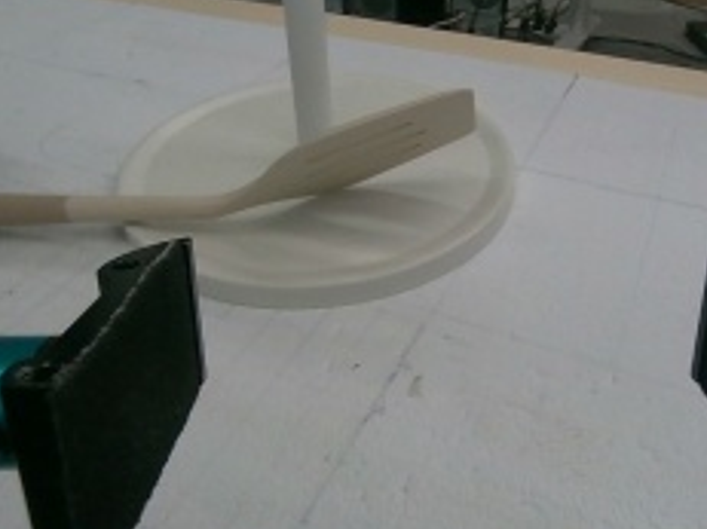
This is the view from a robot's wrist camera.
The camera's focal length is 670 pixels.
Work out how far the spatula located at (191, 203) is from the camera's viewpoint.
31.7 centimeters
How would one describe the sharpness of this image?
Slightly soft and grainy
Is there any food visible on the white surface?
No, there is no food visible on the white surface.
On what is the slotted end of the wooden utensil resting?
A round, off-white base
